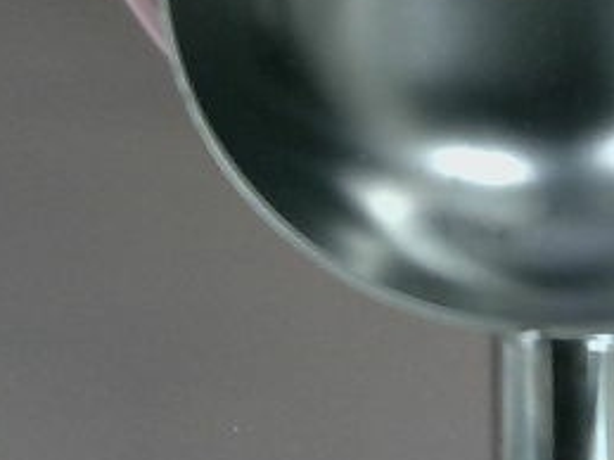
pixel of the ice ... no ice visible
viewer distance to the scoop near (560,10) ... 5.5 in
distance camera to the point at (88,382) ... 10.8 in
